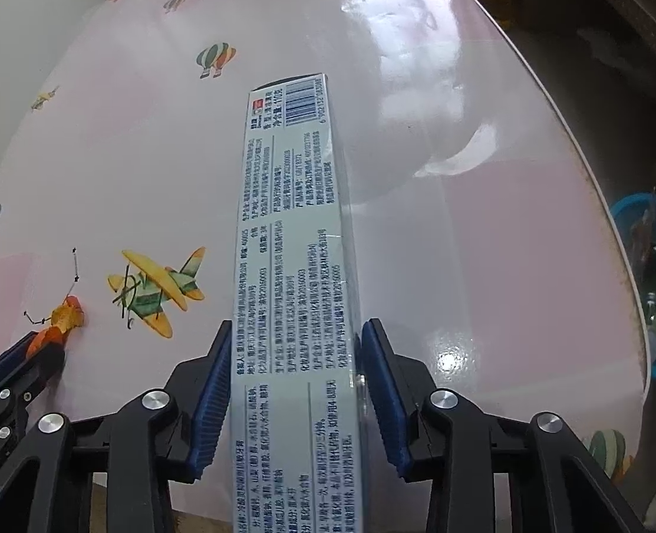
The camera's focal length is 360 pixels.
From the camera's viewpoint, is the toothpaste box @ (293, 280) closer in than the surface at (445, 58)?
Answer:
yep
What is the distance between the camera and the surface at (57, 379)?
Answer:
Somewhere near 0.168 m.
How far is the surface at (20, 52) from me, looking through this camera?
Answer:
About 0.353 m.
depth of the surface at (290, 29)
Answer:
Roughly 0.242 m from the viewpoint.
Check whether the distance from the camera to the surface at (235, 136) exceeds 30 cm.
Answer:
nope
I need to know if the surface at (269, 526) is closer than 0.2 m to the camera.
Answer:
yep
